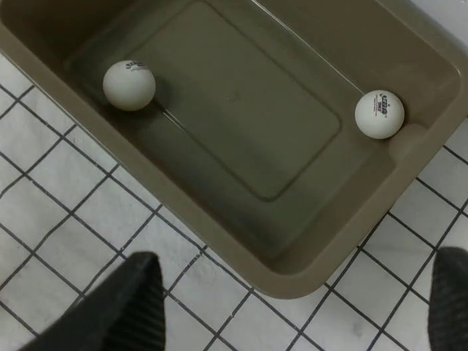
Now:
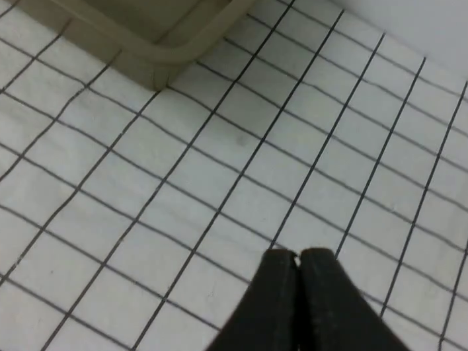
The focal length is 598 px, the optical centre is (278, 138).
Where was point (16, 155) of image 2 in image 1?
hidden
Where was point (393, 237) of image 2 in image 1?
out of view
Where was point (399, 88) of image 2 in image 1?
out of view
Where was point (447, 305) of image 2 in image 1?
out of view
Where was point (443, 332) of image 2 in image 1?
out of view
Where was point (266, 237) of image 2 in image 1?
out of view
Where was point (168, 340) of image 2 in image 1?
out of view
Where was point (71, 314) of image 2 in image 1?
out of view
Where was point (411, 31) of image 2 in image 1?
out of view
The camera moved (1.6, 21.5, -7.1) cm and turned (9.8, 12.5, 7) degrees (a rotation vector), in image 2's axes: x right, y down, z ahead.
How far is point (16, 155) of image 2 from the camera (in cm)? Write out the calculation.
Match in image 1: hidden, so can't triangulate
Depth ≈ 43.8 cm
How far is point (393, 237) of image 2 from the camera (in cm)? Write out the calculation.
Match in image 1: out of view, so can't triangulate
Depth ≈ 48.6 cm
